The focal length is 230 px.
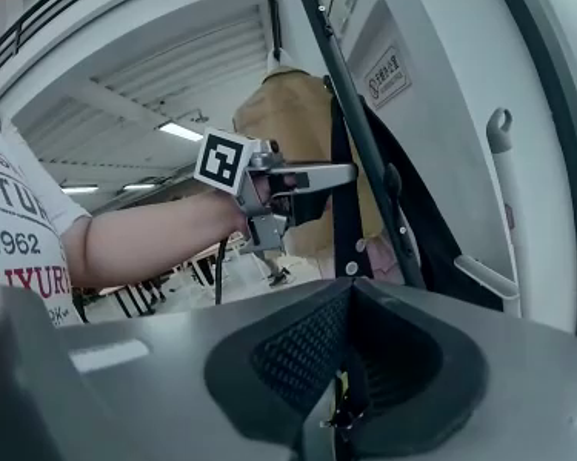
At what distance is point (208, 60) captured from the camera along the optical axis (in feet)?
7.884

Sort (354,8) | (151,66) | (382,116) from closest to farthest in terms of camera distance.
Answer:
(354,8) < (382,116) < (151,66)

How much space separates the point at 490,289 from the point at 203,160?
1.380ft

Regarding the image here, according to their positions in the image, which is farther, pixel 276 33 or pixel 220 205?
pixel 276 33

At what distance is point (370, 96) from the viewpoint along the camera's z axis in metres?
0.658

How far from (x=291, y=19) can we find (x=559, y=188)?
171.7 cm

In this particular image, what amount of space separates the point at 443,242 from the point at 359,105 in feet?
0.833

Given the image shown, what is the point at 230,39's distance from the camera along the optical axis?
2.092m

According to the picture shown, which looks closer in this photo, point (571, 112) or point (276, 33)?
point (571, 112)

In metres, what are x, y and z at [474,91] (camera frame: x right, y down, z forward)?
(0.294, -0.216, 0.247)

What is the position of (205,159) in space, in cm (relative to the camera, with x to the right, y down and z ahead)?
(-10.6, -8.3, 28.6)

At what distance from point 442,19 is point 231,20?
2.473m

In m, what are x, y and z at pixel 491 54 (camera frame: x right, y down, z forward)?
(0.350, -0.303, 0.227)

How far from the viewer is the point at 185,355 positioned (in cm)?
6.3

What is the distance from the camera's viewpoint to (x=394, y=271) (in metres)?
1.093

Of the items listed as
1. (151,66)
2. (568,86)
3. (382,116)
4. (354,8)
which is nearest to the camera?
(568,86)

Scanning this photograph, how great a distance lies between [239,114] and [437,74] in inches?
30.25

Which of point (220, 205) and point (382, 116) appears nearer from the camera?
point (220, 205)

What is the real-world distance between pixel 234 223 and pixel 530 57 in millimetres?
659

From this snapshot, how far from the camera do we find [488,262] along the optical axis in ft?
1.289

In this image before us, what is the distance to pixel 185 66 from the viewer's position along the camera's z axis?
237.0 centimetres

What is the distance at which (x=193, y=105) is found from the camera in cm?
344.5

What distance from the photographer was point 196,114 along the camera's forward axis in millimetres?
3249
